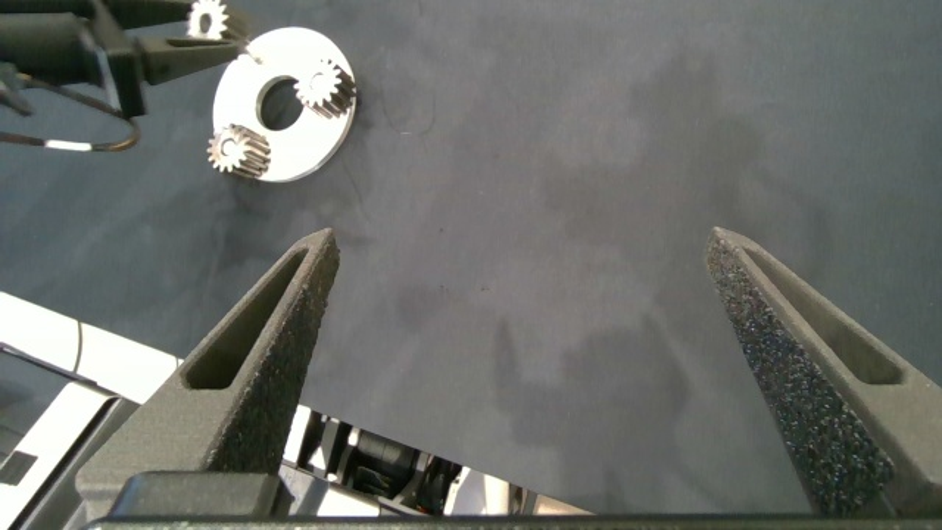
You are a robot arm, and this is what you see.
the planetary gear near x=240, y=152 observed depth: 39.9 cm
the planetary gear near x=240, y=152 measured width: 5.6 cm
